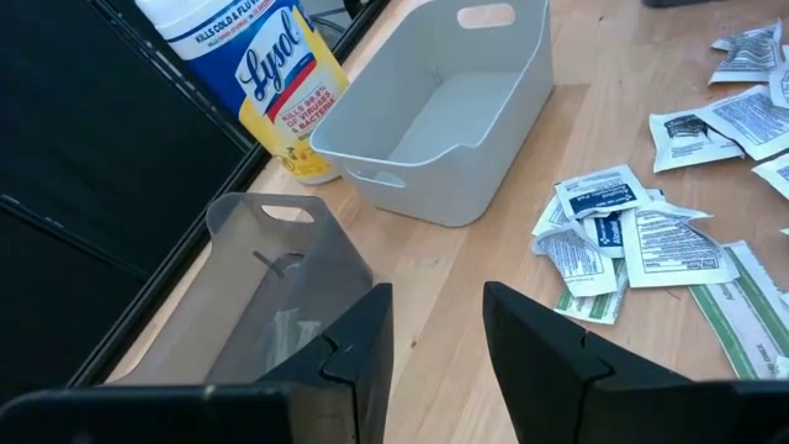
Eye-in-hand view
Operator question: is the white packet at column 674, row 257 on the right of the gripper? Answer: Yes
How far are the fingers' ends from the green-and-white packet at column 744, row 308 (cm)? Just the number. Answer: 18.6
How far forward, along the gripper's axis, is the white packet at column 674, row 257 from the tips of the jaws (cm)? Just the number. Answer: 10.6
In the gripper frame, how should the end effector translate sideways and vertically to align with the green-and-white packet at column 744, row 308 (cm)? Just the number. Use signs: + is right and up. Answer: [16.2, -5.1]
